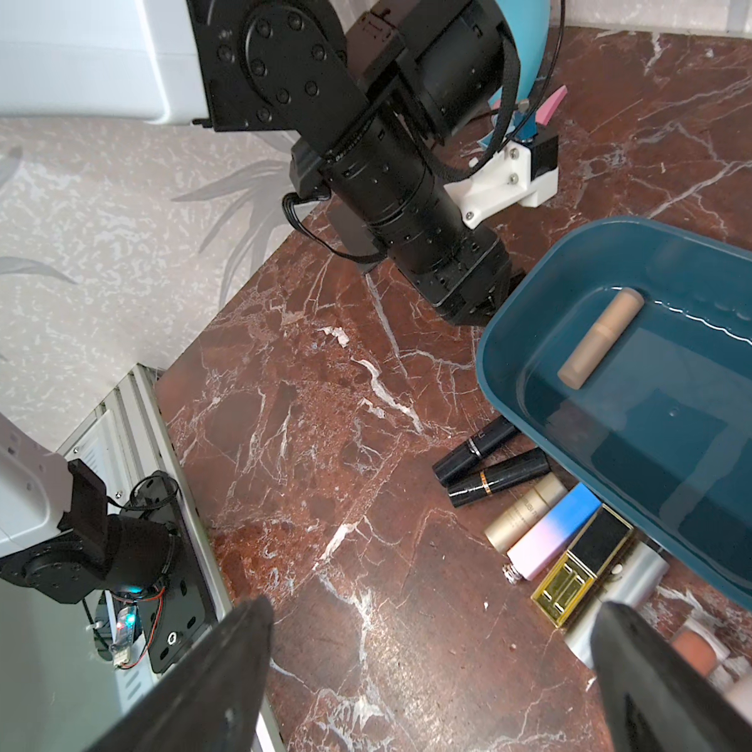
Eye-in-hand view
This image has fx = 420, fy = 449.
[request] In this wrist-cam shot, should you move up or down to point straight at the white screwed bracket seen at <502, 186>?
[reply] It has to go up to point at the white screwed bracket seen at <502, 186>.
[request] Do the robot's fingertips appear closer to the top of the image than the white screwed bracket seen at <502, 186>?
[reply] No.
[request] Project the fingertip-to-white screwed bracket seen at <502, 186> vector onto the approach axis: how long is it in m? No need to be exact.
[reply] 0.28 metres or so.
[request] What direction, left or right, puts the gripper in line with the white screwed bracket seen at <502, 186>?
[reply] For the white screwed bracket seen at <502, 186>, it's right.
